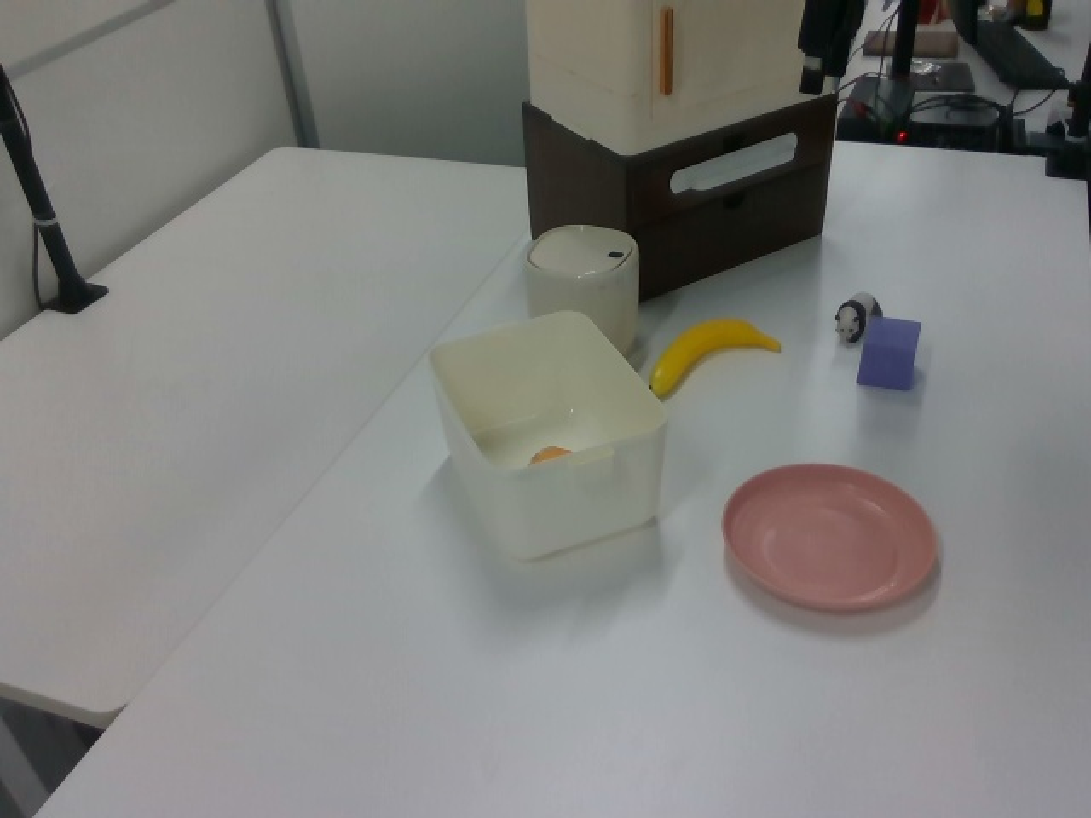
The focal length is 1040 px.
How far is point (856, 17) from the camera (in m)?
1.05
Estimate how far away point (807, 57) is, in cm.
101.1
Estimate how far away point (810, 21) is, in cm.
98.2
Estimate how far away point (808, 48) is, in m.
0.99
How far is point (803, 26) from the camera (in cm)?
98.6
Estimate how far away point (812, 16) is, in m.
0.98
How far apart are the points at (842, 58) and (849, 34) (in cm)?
2.5
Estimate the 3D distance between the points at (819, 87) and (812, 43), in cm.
5.0
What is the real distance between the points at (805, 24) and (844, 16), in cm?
5.0
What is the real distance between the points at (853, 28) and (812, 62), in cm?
10.0
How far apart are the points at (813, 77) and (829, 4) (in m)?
0.07
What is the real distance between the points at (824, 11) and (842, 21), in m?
0.04
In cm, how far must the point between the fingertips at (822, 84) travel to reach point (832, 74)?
4.3
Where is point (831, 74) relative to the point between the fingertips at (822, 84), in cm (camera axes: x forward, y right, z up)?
3.3, 1.8, 2.1
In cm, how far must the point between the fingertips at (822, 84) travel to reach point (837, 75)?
4.3
